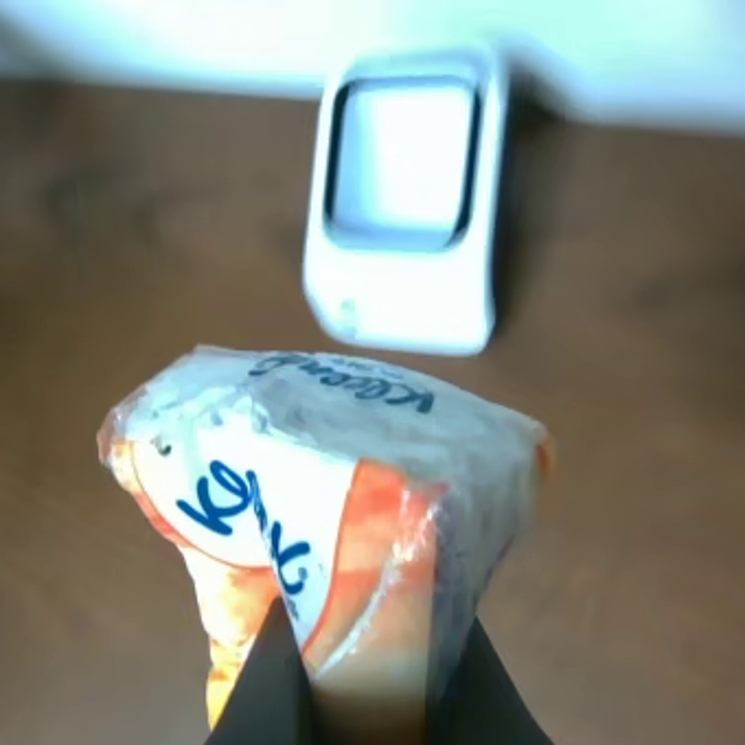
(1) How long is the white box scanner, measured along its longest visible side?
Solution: 13.9 cm
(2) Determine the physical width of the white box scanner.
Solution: 8.7 cm
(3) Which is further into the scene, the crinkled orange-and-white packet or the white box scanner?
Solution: The white box scanner
